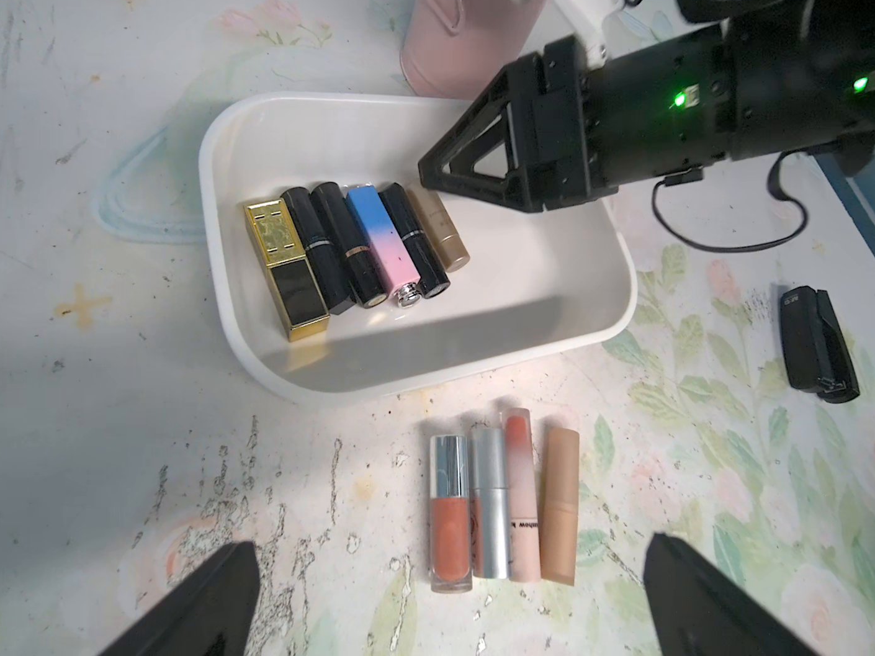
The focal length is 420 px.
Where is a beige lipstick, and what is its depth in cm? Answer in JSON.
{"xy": [442, 226], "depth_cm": 29.0}
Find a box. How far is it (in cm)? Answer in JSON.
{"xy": [319, 99], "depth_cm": 23.9}
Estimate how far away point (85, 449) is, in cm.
19.9
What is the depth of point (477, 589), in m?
0.239
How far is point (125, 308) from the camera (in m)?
0.224
